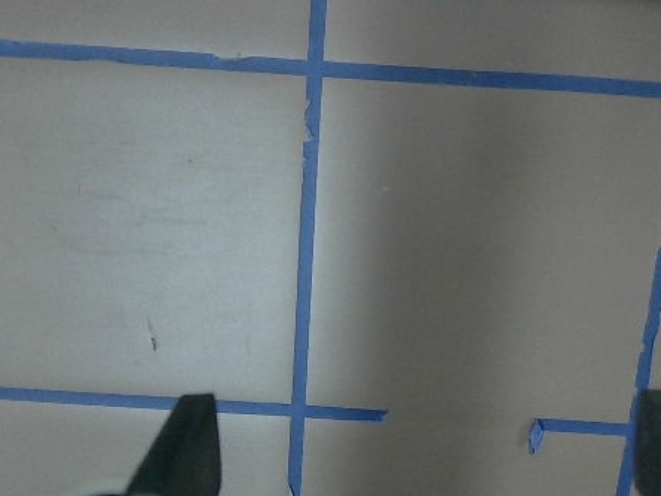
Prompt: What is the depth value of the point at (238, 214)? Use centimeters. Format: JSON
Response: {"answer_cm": 46.6}

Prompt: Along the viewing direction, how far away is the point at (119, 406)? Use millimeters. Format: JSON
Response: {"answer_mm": 506}

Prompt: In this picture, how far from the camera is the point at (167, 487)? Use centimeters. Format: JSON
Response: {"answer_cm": 11.4}

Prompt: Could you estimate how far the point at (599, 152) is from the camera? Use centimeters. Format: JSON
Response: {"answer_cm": 44.1}

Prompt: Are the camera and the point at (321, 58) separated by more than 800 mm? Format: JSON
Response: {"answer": false}

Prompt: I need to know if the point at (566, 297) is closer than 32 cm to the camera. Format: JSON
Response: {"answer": false}

